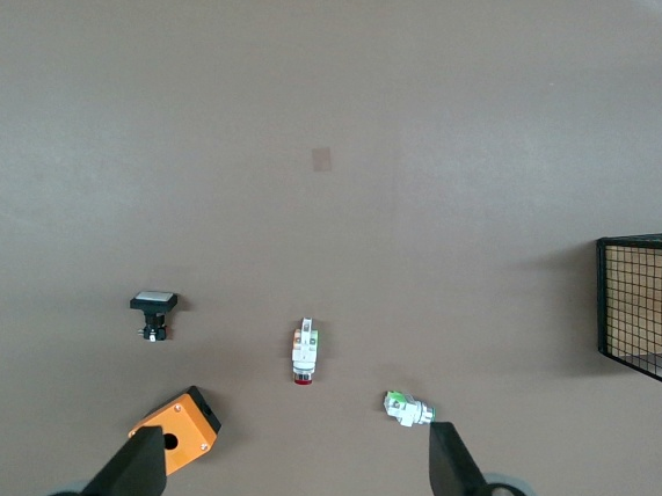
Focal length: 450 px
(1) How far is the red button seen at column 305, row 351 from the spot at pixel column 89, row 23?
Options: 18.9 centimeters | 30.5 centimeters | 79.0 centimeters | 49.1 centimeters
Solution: 49.1 centimeters
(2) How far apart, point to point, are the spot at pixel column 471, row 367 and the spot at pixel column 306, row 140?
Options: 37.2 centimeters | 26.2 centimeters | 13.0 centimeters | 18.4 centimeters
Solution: 37.2 centimeters
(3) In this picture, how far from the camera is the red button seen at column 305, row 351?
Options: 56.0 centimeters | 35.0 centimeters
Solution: 56.0 centimeters
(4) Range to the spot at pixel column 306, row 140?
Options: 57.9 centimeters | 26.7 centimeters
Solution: 57.9 centimeters
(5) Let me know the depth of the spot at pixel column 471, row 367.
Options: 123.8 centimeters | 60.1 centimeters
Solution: 60.1 centimeters
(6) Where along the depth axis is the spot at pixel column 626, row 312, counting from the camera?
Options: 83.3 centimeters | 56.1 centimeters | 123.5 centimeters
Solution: 56.1 centimeters
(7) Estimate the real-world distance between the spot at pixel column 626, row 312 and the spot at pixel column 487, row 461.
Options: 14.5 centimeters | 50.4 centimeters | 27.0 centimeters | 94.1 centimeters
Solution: 27.0 centimeters
